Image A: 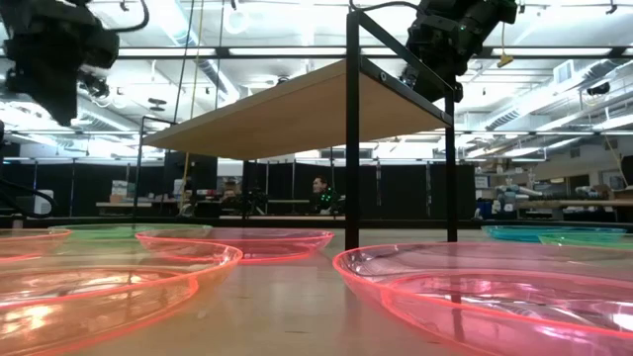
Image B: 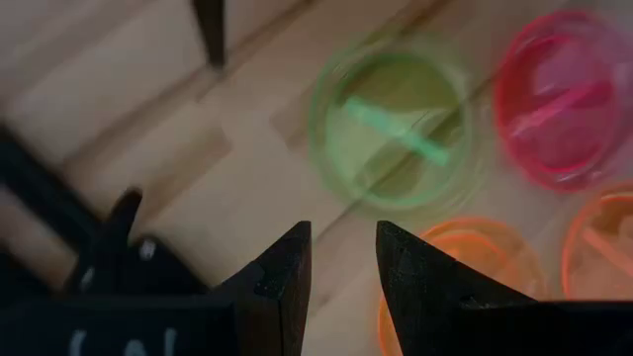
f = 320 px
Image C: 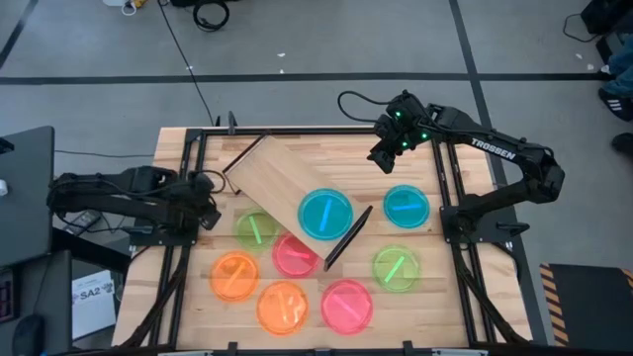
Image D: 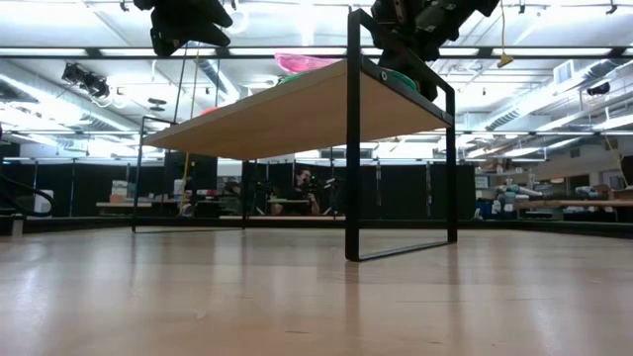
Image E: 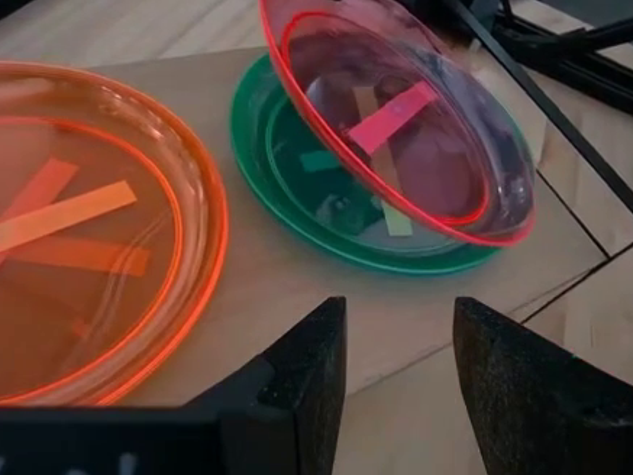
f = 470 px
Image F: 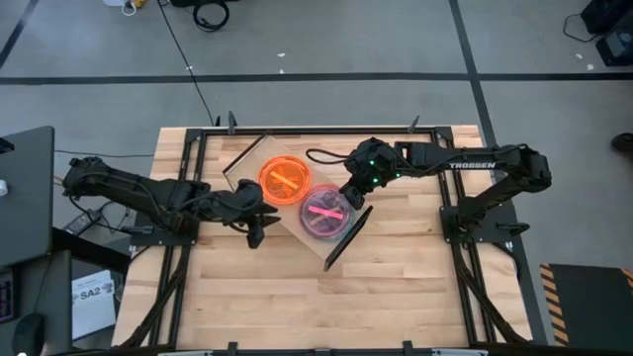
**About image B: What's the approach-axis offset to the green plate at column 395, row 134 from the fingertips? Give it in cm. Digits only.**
15.5

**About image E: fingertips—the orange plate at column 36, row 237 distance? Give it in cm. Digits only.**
15.0

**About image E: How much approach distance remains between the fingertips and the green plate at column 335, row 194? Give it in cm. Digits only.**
12.0

